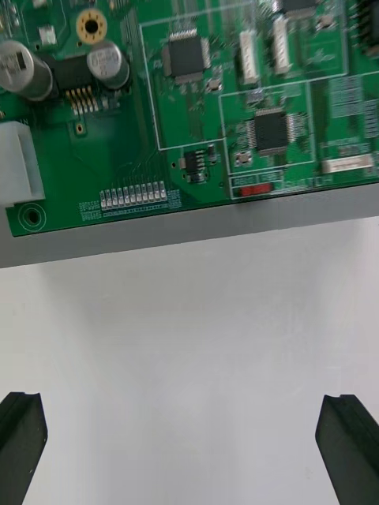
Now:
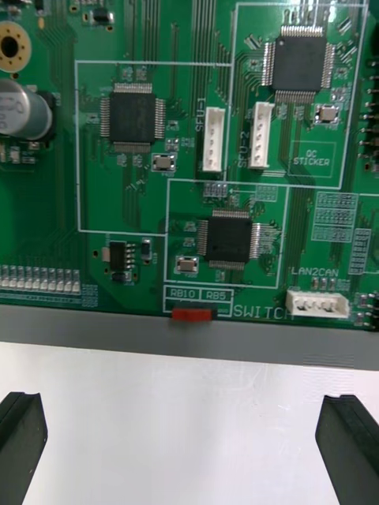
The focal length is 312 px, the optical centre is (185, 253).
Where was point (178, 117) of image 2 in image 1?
[218, 49]
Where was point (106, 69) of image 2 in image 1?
[162, 25]
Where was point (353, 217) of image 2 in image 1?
[360, 93]
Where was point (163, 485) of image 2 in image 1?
[235, 438]
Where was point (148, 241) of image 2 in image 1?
[212, 146]
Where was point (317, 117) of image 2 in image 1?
[318, 24]
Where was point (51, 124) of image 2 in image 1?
[129, 74]
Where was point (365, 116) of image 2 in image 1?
[354, 15]
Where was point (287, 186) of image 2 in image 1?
[307, 81]
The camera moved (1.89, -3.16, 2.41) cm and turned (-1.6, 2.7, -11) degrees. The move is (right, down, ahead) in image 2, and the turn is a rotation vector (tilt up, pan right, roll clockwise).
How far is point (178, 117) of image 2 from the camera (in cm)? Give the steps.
In image 1: (218, 49)
Lens distortion: small
Corrected for the turn = (218, 49) rotated by (1.6, -2.7, 11) degrees = (243, 47)
Disparity in y = 47 − 117 = -70 px
Pixels from centre = 47 − 253 = -206 px
Depth = (focal length × move down − pixels from centre × move ahead) / disparity = (312 × (-3.16) − (-206) × 2.41) / (-70) = (-985.92 − (-496.46)) / (-70) = -489.46 / (-70) = 7.0 cm
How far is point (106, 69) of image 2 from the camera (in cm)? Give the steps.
In image 1: (162, 25)
Lens distortion: small
Corrected for the turn = (162, 25) rotated by (1.6, -2.7, 11) degrees = (192, 9)
Disparity in x = 192 − 106 = 86 px
Pixels from centre = 192 − 185 = 7 px
Depth = (focal length × move right − pixels from centre × move ahead) / disparity = (312 × 1.89 − 7 × 2.41) / 86 = (589.68 − 16.87) / 86 = 572.81 / 86 = 6.7 cm
